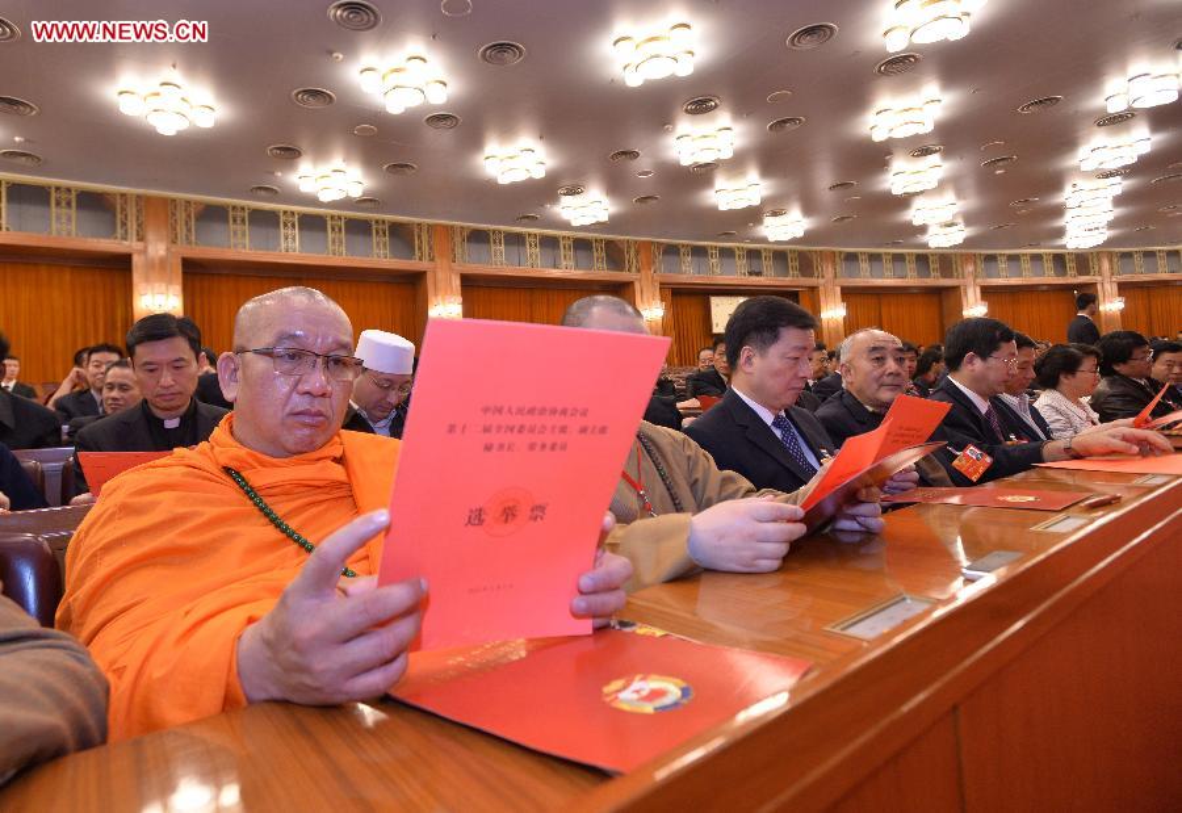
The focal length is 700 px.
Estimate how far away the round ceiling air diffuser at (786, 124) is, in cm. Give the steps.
Endpoints: (767, 128), (804, 120)
True size ≈ 37.5 cm
Size in the image = √((804 - 767)² + (128 - 120)²) = 38 px
Distance from the camera = focal length · true size / size in the image = 700 · 37.5 / 38 = 690.8 cm
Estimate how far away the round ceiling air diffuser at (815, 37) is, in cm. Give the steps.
Endpoints: (786, 40), (838, 30)
True size ≈ 38.5 cm
Size in the image = √((838 - 786)² + (40 - 30)²) = 53 px
Distance from the camera = focal length · true size / size in the image = 700 · 38.5 / 53 = 508.5 cm
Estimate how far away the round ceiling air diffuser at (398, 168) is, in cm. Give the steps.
Endpoints: (384, 168), (417, 168)
True size ≈ 34.8 cm
Size in the image = 417 - 384 = 33 px
Distance from the camera = focal length · true size / size in the image = 700 · 34.8 / 33 = 738.2 cm
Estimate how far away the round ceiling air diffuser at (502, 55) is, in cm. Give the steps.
Endpoints: (478, 53), (525, 53)
True size ≈ 33.9 cm
Size in the image = 525 - 478 = 47 px
Distance from the camera = focal length · true size / size in the image = 700 · 33.9 / 47 = 504.9 cm
